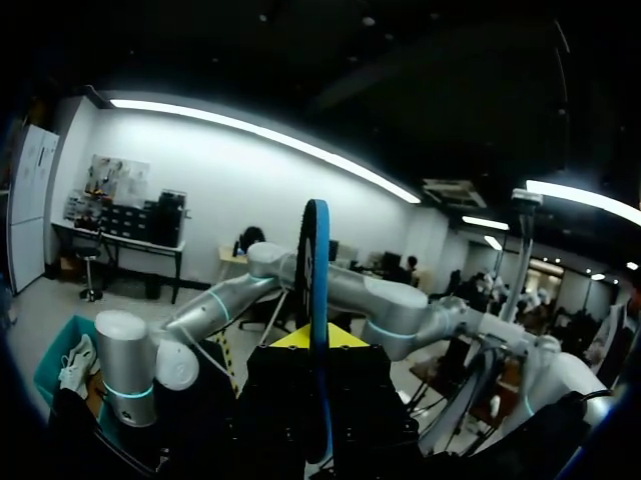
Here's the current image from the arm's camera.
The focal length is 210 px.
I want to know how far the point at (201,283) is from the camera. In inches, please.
Estimated at 110.9 inches.

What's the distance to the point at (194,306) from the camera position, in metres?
Roughly 0.387 metres.

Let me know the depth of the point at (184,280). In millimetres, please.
2686 millimetres or so.

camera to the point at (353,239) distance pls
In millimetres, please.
The depth is 4079 millimetres.

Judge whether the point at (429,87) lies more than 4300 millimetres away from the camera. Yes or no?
No.

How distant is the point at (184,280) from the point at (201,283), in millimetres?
Somewhere around 281 millimetres.

